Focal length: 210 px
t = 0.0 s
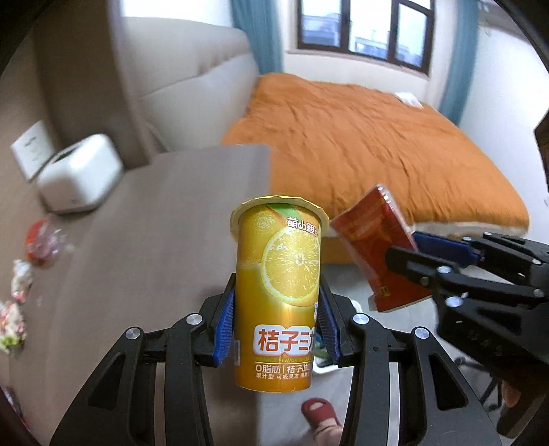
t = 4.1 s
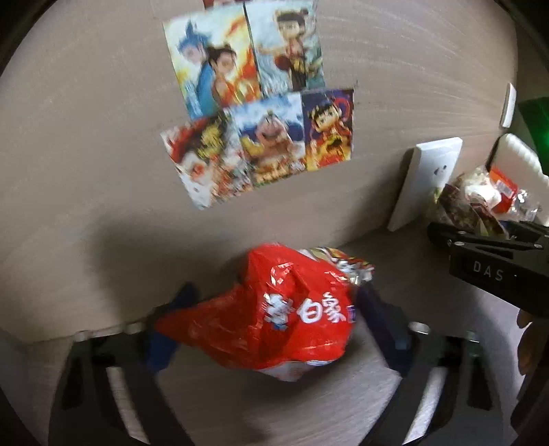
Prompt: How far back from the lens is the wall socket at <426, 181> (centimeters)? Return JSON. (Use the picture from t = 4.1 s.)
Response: {"estimate_cm": 13.7}

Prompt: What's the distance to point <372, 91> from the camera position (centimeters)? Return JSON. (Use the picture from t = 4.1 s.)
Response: {"estimate_cm": 7.8}

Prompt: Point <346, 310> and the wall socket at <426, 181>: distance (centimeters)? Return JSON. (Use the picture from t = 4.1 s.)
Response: {"estimate_cm": 12.8}

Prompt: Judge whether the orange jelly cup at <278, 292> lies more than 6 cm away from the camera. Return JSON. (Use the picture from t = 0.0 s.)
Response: {"estimate": true}

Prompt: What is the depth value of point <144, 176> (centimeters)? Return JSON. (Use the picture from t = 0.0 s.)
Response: {"estimate_cm": 28.4}

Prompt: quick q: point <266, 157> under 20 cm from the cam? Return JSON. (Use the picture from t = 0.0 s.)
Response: {"estimate": false}

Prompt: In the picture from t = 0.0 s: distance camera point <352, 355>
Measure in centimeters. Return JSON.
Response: {"estimate_cm": 6.1}

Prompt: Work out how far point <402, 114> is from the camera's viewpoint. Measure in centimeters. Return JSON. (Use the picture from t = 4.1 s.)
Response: {"estimate_cm": 9.3}

